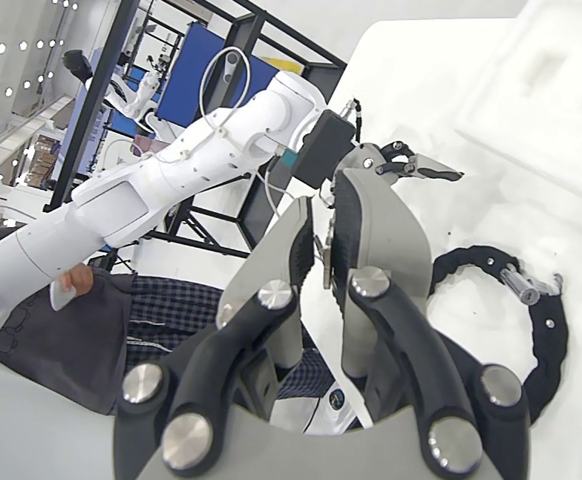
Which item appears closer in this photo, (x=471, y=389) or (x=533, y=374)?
(x=471, y=389)

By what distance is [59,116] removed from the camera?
19.332 ft

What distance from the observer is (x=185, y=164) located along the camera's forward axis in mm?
495

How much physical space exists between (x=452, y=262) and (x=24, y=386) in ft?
1.697

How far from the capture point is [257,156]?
487 mm

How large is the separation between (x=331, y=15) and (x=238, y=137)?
226.2cm

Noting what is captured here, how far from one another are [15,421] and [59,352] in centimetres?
51.0

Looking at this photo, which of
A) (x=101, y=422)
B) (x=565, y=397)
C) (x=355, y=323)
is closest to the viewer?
(x=355, y=323)

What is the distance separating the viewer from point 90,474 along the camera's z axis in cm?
41.7

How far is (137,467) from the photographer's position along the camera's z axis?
6.8 centimetres

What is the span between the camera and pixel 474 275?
0.421 m

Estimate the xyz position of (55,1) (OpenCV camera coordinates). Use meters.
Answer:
(-3.893, -3.860, 5.619)

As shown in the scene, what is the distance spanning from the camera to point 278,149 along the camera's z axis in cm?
46.5

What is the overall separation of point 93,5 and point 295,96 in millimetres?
7517

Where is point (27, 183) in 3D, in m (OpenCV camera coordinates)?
(-4.019, -0.852, 5.633)

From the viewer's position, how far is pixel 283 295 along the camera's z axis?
9.2 cm

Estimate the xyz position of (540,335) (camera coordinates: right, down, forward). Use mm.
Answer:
(238, 96, 326)

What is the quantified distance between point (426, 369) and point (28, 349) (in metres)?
0.999

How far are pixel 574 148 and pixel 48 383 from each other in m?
1.052

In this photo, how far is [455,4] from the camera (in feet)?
4.362

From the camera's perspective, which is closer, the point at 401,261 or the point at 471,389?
the point at 471,389

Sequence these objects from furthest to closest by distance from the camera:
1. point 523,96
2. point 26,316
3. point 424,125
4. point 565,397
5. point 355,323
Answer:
point 26,316 > point 424,125 > point 523,96 > point 565,397 > point 355,323

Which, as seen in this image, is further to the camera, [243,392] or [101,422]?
[101,422]
